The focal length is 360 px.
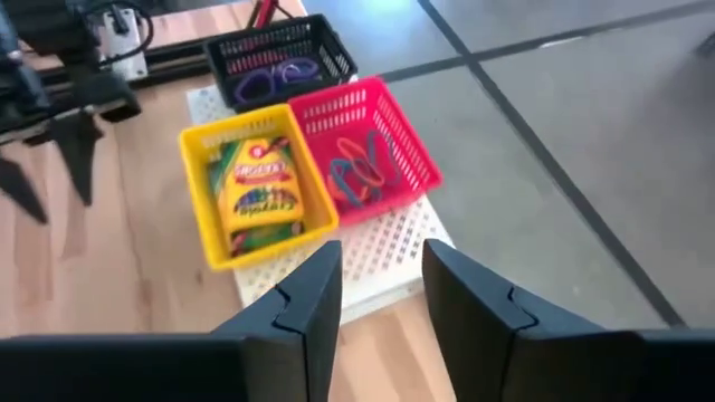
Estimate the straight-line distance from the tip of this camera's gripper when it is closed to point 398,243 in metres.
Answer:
0.27

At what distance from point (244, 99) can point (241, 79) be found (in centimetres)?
4.4

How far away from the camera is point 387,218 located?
0.39 m

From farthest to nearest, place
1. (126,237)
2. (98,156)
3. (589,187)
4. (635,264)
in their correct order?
(589,187) > (635,264) > (98,156) > (126,237)

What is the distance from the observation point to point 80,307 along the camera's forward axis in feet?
1.48

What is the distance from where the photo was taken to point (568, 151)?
177.5 cm

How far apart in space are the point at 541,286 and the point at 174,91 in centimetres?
141.7

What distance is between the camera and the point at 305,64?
0.47 m

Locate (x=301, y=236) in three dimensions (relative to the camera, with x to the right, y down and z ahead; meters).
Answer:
(-0.053, 0.036, 0.350)

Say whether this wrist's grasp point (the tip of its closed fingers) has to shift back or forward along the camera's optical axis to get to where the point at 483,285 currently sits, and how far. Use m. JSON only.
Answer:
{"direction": "back", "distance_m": 0.033}

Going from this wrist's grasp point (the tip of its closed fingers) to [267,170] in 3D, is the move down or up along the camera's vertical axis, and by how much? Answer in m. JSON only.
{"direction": "up", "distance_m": 0.047}

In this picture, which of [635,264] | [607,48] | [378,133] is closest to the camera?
[378,133]

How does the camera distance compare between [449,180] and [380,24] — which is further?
[380,24]

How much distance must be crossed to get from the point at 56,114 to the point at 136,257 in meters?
0.23

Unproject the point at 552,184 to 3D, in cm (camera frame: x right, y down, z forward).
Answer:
(90.6, -6.4, 166.5)

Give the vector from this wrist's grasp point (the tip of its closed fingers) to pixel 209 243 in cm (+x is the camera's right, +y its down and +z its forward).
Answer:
(-13.3, 1.9, 19.3)

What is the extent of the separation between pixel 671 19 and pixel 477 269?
11.000 ft

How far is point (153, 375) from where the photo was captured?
3.4 centimetres

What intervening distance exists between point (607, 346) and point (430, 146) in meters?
1.71

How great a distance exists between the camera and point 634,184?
1715 millimetres

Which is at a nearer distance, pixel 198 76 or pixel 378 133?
pixel 378 133

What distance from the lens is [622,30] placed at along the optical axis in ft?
7.59

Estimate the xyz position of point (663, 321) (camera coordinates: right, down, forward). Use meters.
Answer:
(1.200, 0.479, 1.404)

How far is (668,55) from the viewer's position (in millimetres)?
2224

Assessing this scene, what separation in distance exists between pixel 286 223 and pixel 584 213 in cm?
166.8

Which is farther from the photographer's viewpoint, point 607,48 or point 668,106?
point 607,48

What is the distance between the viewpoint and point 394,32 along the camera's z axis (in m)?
2.08
